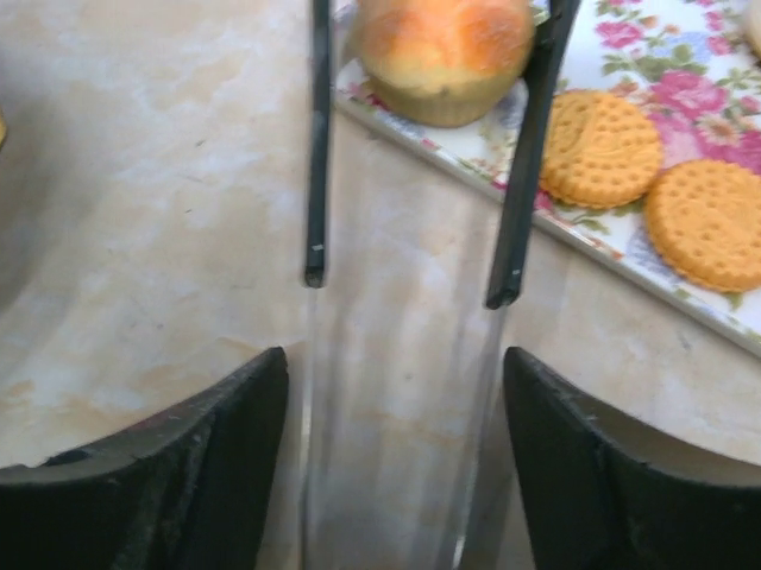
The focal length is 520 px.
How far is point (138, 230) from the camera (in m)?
0.17
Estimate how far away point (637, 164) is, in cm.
17.5
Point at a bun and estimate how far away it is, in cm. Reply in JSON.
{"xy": [442, 48], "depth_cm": 16.5}
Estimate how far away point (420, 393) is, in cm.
15.2
